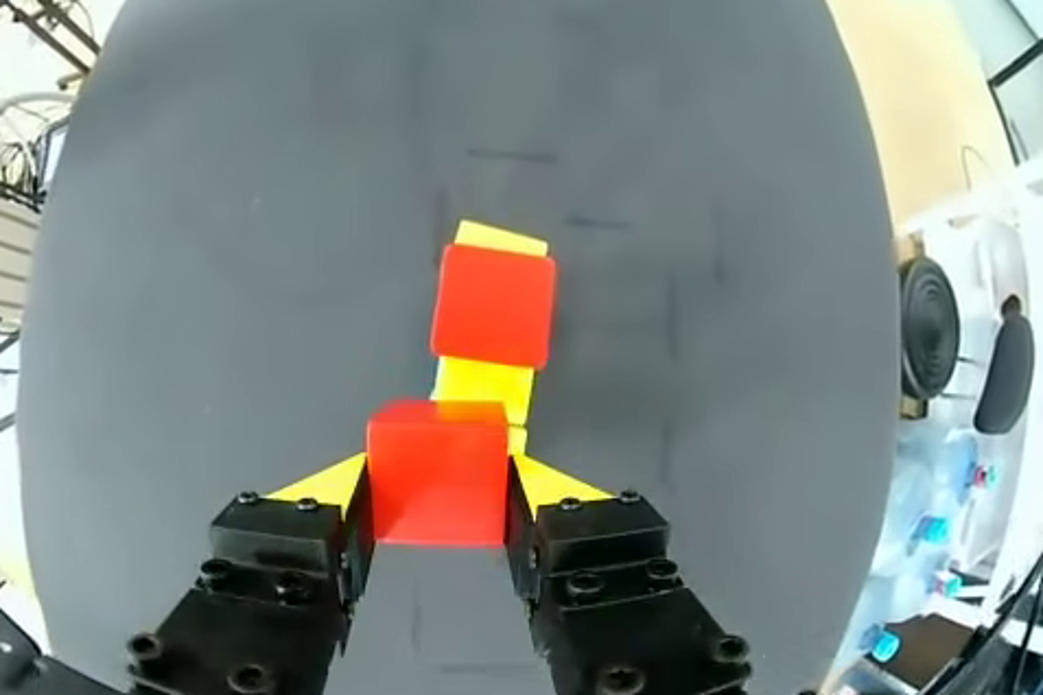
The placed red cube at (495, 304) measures 3.0 cm across.
